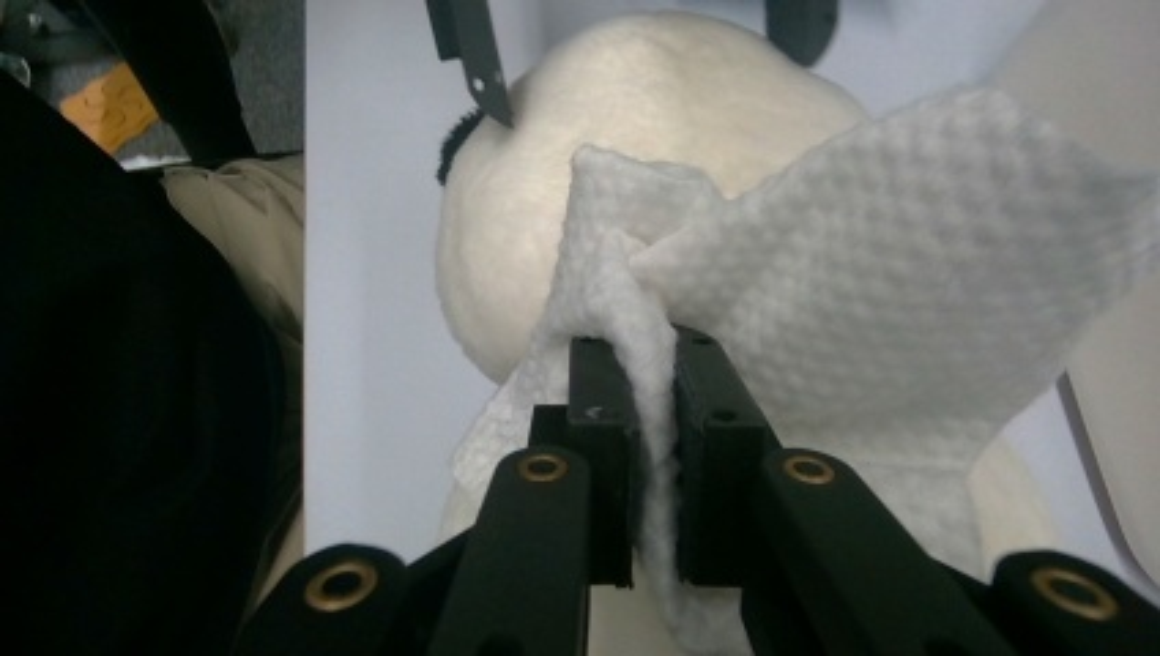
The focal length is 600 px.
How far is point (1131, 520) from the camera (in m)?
0.21
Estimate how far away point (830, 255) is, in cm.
9.3
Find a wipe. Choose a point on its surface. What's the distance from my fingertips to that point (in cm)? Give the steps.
Where the fingertips would meet: at (626, 362), depth ≈ 11.2 cm
Wipe: at (876, 274), depth ≈ 9.1 cm
Forward = object depth - fingertip depth = 9.1 - 11.2 = -2.1 cm
Right of the fingertips ≈ 3.7 cm
Down from the fingertips ≈ -1.5 cm
Straight-line distance = √(forward² + right² + down²) = √((-2.1)² + 3.7² + (-1.5)²) = 4.5 cm
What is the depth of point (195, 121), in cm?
48.1
